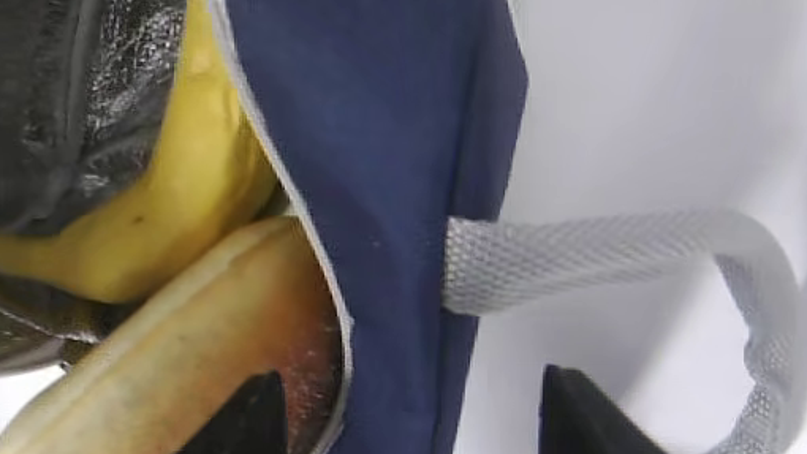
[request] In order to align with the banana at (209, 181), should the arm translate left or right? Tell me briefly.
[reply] Left, that's it.
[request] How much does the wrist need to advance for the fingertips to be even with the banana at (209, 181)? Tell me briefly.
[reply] Roughly 123 mm ahead of the tips.
